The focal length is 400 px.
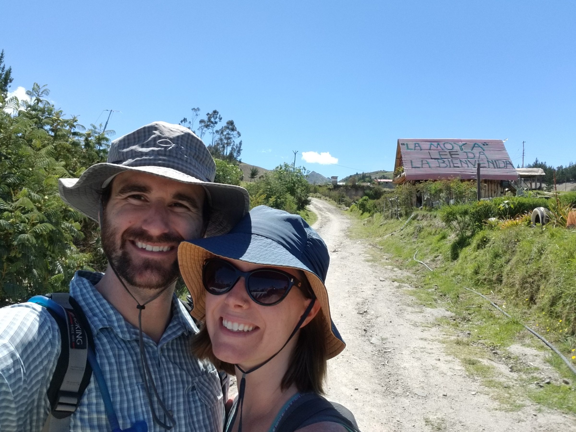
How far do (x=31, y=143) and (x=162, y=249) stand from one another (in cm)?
382

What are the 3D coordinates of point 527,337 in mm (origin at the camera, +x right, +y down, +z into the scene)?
(3747, 1895, 6246)

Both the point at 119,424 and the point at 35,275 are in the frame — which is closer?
the point at 119,424

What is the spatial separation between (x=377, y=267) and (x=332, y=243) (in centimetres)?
526

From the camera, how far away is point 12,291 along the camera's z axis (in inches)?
127

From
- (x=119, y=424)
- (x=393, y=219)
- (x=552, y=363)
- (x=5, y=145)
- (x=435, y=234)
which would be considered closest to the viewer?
(x=119, y=424)

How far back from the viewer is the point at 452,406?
4.54 meters

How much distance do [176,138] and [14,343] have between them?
39.5 inches

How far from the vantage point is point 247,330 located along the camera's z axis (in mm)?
1601

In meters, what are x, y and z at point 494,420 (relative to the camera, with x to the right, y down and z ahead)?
(2.21, 2.18, 4.26)

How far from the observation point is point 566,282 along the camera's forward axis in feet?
20.9

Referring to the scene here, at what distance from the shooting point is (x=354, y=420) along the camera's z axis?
4.59ft

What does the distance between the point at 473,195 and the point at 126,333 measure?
662 inches

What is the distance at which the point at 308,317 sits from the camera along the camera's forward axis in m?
1.72

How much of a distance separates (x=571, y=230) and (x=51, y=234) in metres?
8.67

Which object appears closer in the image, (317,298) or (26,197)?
(317,298)

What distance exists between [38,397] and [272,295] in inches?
32.2

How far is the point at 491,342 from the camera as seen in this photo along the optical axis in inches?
248

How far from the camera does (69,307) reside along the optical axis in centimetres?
141

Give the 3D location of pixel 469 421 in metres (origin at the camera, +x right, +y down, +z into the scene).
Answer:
(1.93, 2.19, 4.25)

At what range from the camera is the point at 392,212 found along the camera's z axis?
22.8 meters

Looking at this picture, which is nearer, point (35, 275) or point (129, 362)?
point (129, 362)

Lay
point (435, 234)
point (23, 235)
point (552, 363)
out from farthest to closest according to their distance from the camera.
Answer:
point (435, 234)
point (552, 363)
point (23, 235)
